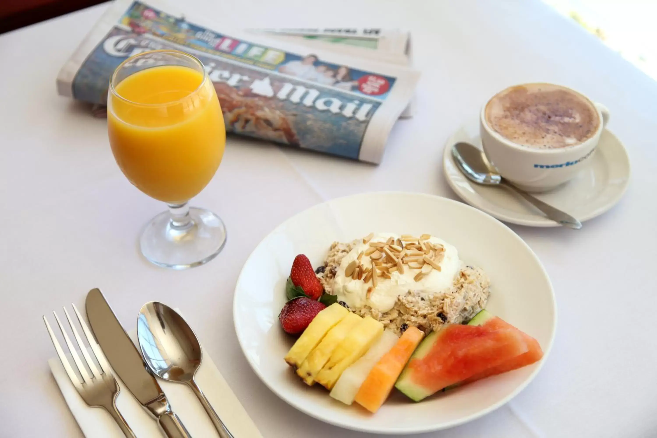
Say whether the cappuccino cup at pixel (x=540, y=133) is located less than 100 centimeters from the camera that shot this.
Yes
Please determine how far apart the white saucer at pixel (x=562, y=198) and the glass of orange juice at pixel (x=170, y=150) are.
About 31.5 centimeters
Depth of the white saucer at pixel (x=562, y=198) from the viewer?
About 69.1 centimeters
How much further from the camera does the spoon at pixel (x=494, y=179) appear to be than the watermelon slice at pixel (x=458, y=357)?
About 15.3 centimeters
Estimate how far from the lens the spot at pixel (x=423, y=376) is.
About 55.0 centimeters
